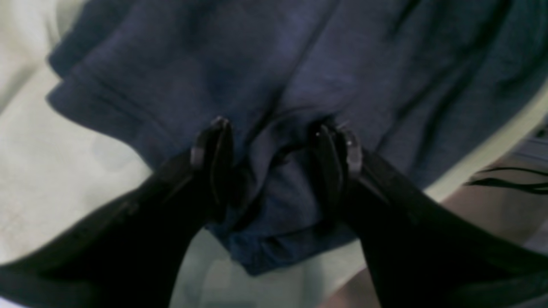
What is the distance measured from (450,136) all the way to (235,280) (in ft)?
0.525

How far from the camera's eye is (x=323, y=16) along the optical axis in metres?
0.114

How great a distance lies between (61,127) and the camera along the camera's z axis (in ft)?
0.433

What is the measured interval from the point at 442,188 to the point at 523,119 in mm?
64

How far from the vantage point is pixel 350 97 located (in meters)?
0.121

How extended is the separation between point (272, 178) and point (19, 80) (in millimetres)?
150

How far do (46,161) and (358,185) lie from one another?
172 millimetres

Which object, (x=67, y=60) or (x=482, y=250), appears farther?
(x=67, y=60)

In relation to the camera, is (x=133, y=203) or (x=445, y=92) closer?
(x=133, y=203)

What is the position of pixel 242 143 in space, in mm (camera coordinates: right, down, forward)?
(-19, -7, 124)

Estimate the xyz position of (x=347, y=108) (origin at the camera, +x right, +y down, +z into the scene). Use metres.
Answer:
(0.036, -0.025, 0.122)

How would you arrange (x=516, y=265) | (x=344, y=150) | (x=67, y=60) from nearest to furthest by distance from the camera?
(x=516, y=265) < (x=344, y=150) < (x=67, y=60)

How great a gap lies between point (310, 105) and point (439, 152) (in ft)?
0.245

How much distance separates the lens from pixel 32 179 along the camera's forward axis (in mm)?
136

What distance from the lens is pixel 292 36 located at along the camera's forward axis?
0.114m

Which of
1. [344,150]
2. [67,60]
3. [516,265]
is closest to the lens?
[516,265]

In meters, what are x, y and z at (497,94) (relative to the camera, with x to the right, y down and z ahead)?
(0.115, -0.033, 0.120)

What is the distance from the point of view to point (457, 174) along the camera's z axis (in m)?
0.151

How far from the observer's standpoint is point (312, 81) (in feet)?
0.382

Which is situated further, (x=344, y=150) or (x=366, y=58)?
(x=366, y=58)

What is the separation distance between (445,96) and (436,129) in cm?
1.8

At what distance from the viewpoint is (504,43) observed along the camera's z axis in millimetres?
116

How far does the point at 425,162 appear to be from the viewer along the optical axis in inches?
4.95
